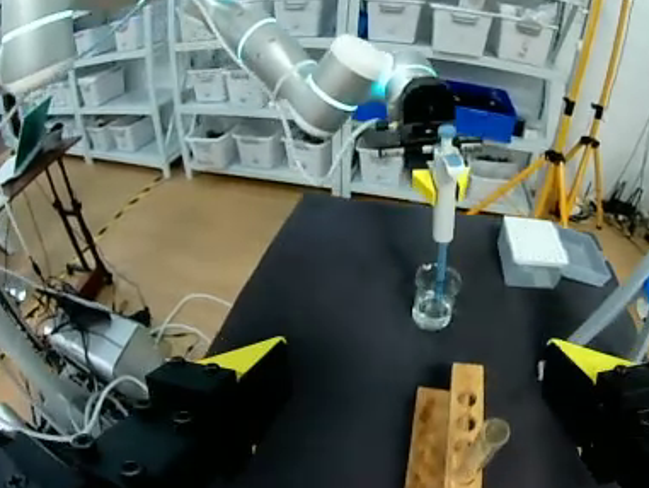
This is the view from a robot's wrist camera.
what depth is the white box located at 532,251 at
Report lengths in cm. It's about 53.7 centimeters away.
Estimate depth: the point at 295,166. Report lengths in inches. 88.0 inches or so.
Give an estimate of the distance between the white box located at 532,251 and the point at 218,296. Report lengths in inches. I'd say 55.8 inches.
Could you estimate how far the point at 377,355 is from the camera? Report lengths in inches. 19.2 inches.
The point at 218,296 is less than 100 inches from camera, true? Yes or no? Yes
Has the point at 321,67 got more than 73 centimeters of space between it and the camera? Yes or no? No
